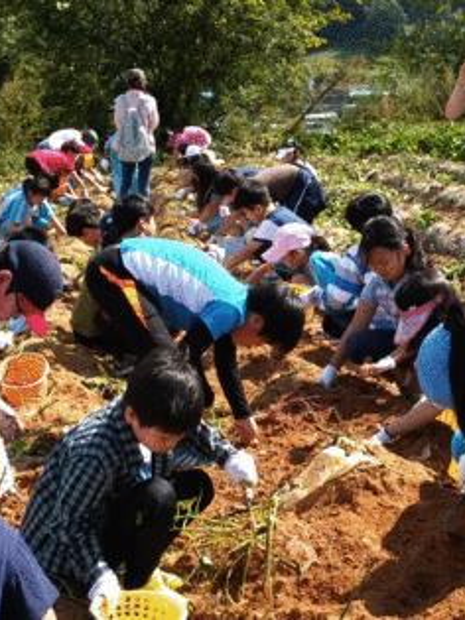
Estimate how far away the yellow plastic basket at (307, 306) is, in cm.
537.7
